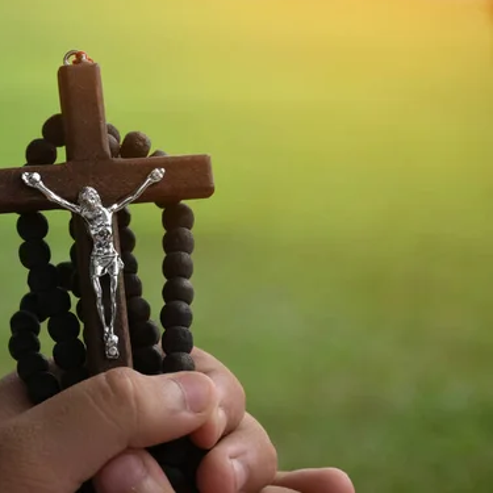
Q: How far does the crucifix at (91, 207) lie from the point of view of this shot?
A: The depth is 40.7 cm.
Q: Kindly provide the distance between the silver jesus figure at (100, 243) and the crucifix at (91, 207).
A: roughly 1.0 cm
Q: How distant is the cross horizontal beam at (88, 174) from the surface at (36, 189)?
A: Around 1.6 cm.
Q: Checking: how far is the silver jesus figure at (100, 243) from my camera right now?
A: Around 40.7 cm.
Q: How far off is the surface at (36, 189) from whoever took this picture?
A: Close to 40.5 cm.
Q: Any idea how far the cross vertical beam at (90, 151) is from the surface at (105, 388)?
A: They're about 7.2 cm apart.
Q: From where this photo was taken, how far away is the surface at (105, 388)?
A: It's roughly 37.2 cm from the lens.
